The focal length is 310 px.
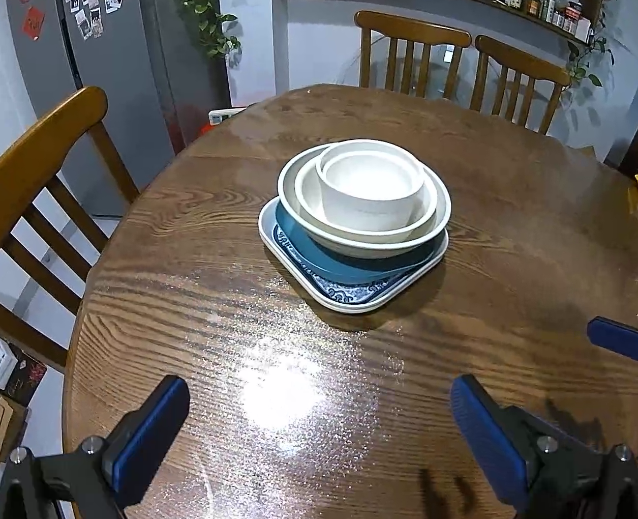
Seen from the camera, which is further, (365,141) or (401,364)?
(365,141)

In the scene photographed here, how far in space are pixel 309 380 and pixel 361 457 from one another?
70 millimetres

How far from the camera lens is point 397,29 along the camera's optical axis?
88.0 centimetres

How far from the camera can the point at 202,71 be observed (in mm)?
1052

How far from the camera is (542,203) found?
0.368m

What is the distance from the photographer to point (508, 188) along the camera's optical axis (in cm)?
38.2

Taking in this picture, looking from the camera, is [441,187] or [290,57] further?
[290,57]

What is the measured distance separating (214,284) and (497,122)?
62.3 centimetres

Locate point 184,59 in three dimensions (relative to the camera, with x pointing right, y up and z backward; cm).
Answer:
(-50.0, 76.0, -91.3)

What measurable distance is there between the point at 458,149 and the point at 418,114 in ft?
0.401

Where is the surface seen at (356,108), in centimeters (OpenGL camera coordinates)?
(6.5, 27.3, -51.1)

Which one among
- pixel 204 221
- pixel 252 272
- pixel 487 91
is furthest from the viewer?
pixel 487 91

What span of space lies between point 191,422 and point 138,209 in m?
0.273

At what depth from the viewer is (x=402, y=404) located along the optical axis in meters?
0.207

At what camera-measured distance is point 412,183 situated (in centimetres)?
23.1

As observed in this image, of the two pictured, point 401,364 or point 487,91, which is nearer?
point 401,364

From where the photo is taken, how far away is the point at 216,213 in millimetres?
332

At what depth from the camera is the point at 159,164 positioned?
3.664 ft

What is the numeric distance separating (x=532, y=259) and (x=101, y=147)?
0.673 meters

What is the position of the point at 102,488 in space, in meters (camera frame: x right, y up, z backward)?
(-0.052, -0.052, -0.045)

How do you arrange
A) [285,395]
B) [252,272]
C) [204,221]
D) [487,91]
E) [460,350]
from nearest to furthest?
[285,395]
[460,350]
[252,272]
[204,221]
[487,91]

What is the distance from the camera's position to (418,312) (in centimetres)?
25.6

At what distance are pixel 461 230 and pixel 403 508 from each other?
27.9 centimetres
